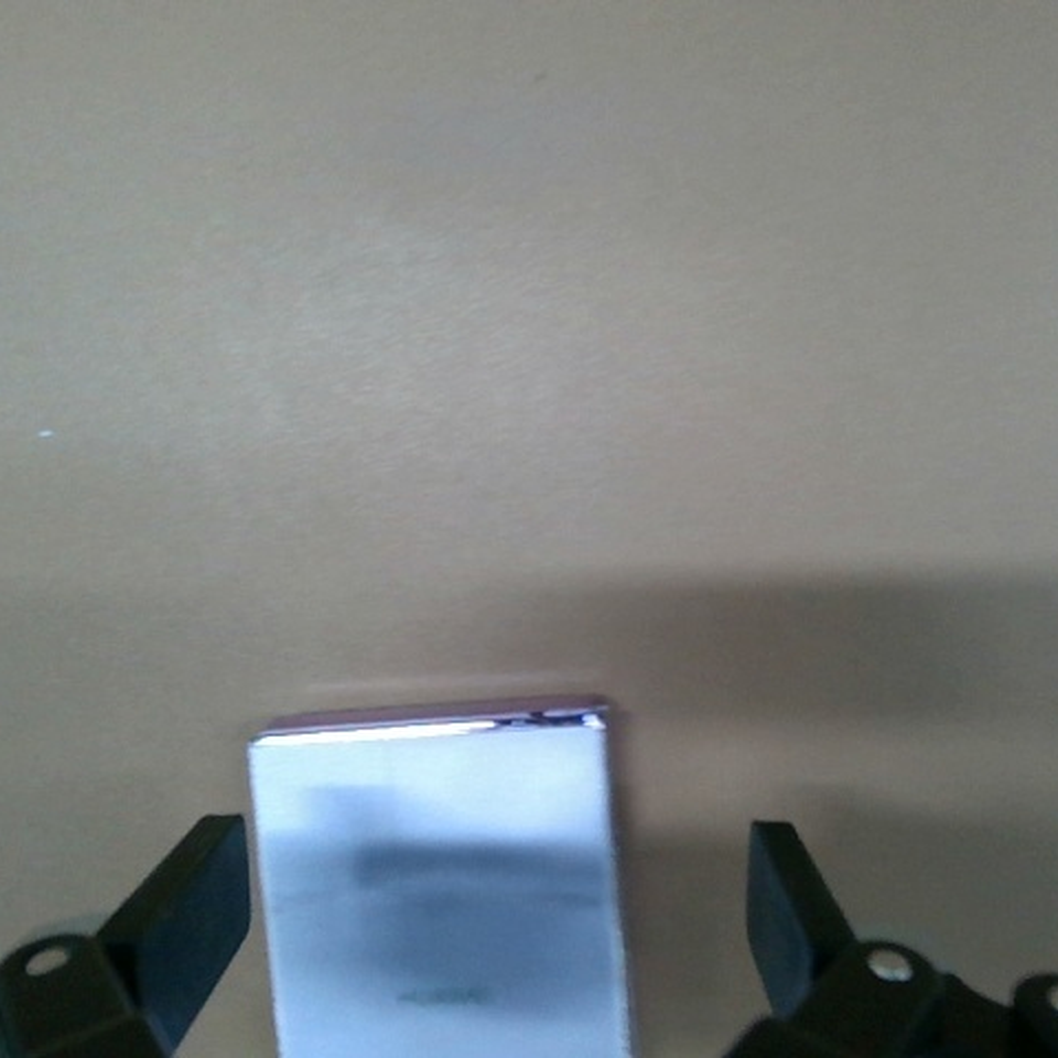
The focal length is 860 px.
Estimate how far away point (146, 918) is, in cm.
11.6
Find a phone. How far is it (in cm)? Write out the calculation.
Position in the image: (437, 838)
Edge pixels: (264, 897), (616, 875)
Size in pixels = √((616 - 264)² + (897 - 875)²) = 353 px
Real size ≈ 8.0 cm
Distance from the camera = focal length × real size / size in pixels = 860 × 8.0 / 353 = 19.5 cm
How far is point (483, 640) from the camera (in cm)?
19.6
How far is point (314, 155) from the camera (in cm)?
19.4
